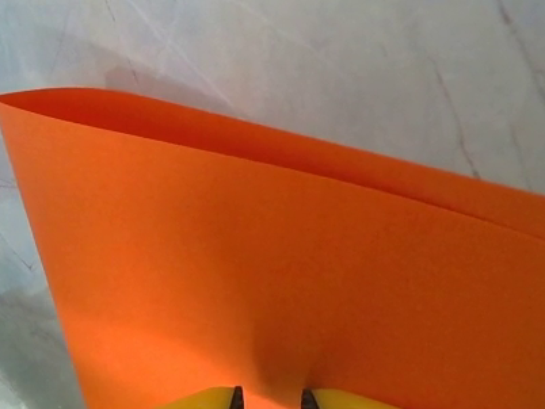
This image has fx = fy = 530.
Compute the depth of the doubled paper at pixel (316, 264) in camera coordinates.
3.0 inches or so.
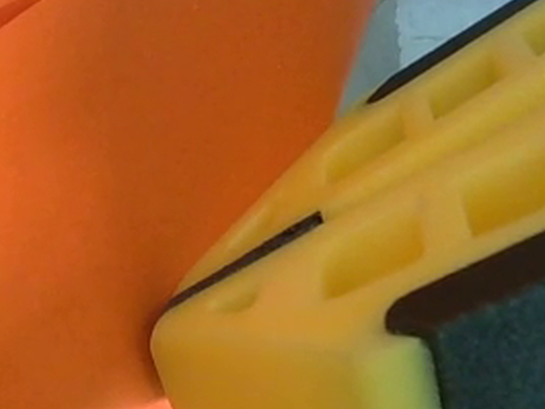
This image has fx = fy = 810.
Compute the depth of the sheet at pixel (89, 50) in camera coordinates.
2.9 inches or so.
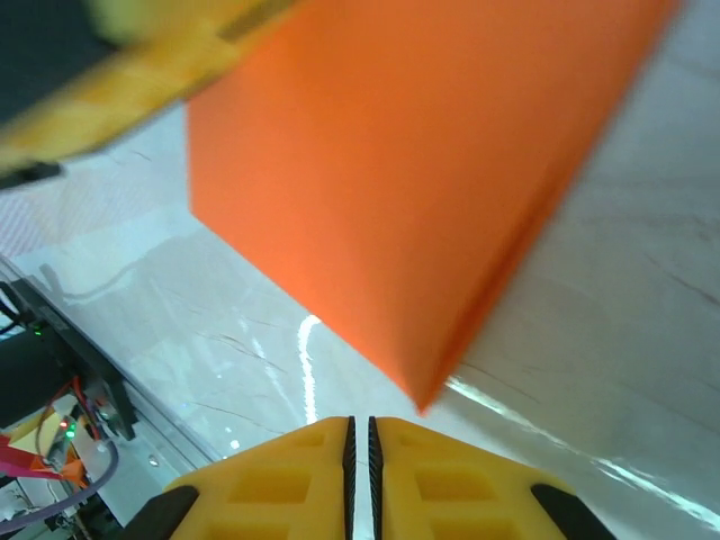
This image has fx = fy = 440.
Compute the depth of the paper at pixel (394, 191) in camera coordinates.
3.3 inches or so.
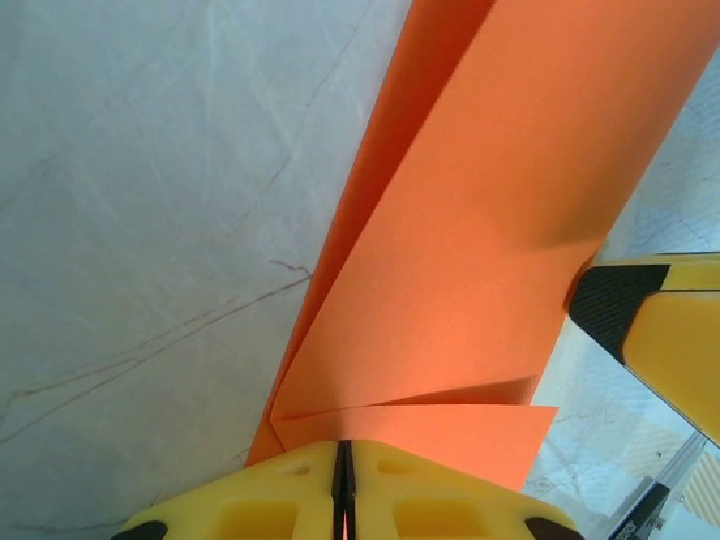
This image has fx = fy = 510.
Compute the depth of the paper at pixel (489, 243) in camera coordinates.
3.9 inches or so.
